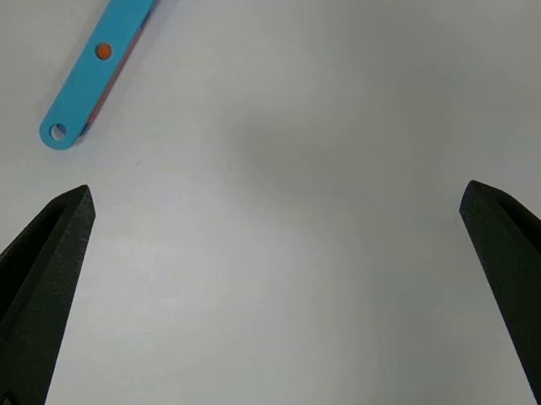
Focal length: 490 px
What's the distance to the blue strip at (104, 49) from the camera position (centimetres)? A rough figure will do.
It's roughly 27 centimetres from the lens.

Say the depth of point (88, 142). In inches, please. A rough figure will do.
The camera is 11 inches from point (88, 142).

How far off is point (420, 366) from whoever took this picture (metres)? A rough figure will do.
Estimated at 0.29 metres.

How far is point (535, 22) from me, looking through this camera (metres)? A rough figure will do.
I'd say 0.28 metres.

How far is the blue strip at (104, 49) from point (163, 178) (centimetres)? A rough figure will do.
I get 8 centimetres.

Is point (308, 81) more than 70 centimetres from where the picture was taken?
no

